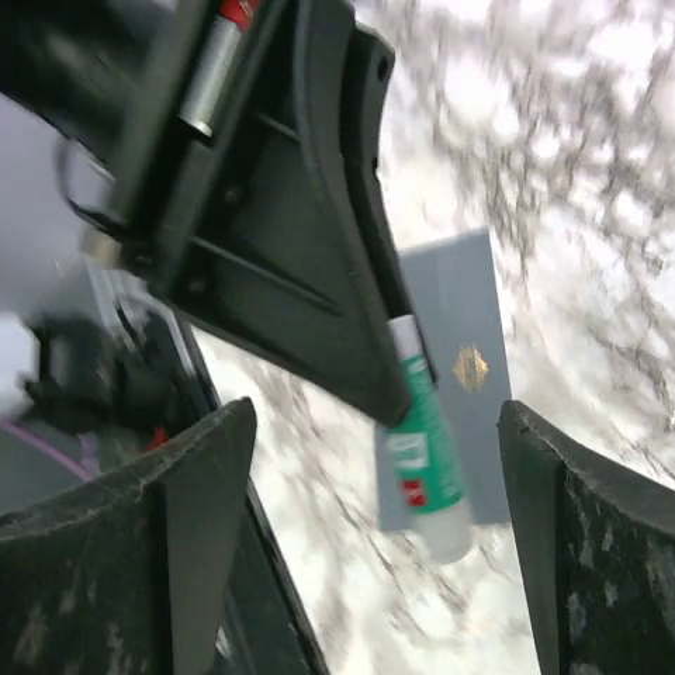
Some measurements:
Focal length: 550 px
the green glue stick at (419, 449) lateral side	right
